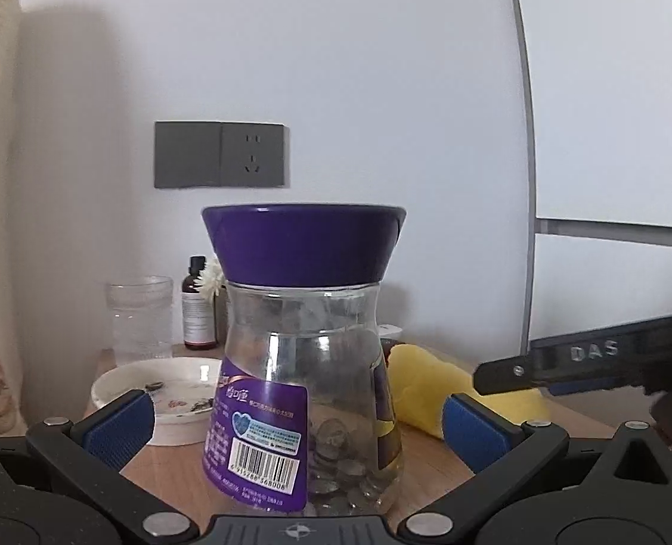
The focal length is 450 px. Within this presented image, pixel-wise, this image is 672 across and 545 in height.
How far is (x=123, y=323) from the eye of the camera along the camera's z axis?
1.412ft

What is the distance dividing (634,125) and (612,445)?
66.6 centimetres

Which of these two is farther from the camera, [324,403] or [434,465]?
[434,465]

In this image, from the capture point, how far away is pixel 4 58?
36.4cm

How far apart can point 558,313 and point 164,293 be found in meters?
0.629

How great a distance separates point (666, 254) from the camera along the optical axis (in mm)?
515

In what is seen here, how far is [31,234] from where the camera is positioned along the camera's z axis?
0.461 m

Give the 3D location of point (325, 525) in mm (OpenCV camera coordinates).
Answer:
(-1, 38, 59)

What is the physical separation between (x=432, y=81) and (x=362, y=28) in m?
0.136

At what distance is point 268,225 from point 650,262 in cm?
61.8

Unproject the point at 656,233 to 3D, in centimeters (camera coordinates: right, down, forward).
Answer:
(47.5, -6.0, 53.8)

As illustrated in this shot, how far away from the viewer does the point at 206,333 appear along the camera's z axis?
0.523m

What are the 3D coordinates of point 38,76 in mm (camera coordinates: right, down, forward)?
(-371, -254, 437)

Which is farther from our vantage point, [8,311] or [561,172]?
[561,172]

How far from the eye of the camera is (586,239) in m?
0.652

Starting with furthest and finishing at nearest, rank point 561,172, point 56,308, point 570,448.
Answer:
1. point 561,172
2. point 56,308
3. point 570,448

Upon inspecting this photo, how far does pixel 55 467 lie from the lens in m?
0.068

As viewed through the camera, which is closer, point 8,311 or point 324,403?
point 324,403

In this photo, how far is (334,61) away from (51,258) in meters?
0.460

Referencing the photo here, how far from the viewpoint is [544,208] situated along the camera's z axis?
0.734m

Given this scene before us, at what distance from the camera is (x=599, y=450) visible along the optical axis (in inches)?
3.16

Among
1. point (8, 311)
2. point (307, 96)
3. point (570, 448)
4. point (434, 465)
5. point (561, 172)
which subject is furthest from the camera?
point (561, 172)

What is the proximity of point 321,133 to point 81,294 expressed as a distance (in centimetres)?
38.0
